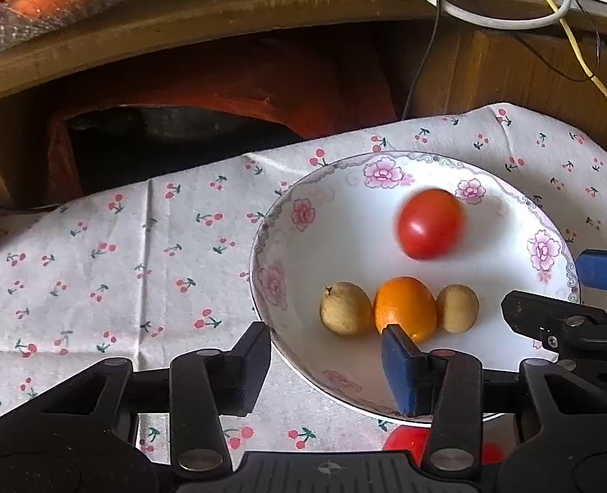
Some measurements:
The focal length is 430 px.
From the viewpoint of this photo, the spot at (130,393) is 8.5 cm away.
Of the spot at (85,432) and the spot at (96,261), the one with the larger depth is the spot at (96,261).
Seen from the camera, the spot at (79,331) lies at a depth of 23.1 cm.
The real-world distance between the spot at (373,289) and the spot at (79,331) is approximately 17.9 cm.
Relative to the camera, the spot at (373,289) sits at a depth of 24.2 cm.
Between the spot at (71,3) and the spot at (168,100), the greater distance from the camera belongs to the spot at (168,100).
